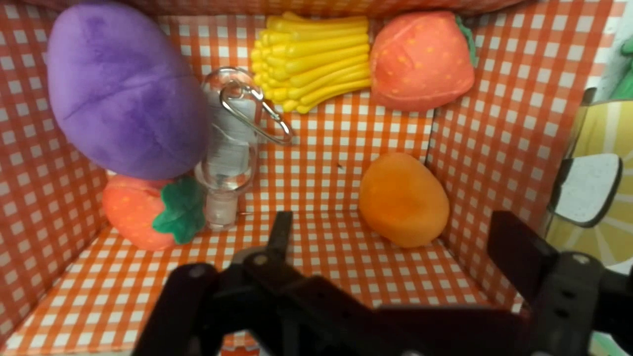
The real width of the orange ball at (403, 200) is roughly 6 centimetres.
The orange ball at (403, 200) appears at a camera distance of 22 centimetres.
